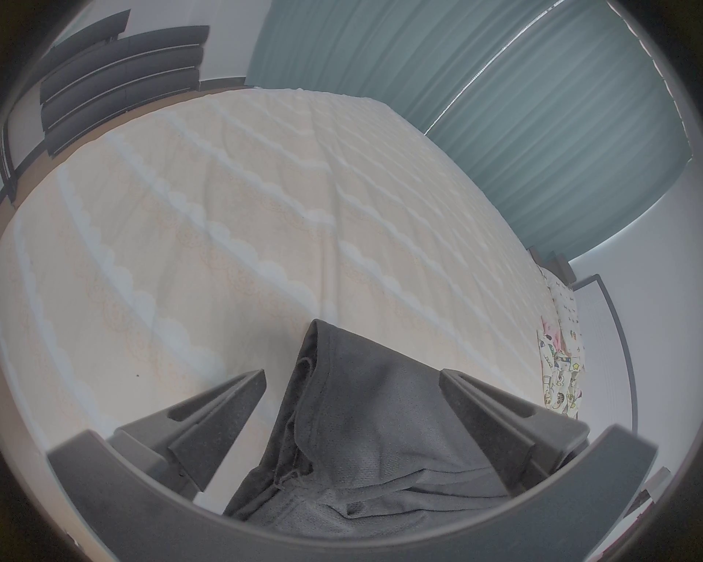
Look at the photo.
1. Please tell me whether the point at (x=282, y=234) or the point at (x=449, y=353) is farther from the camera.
point at (x=449, y=353)
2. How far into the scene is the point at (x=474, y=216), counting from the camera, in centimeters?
50.1
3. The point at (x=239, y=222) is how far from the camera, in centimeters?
14.3
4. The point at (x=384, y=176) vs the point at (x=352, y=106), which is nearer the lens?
point at (x=384, y=176)
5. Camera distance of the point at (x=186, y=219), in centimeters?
12.0
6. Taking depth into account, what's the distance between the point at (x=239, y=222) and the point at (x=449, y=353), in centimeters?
25.2
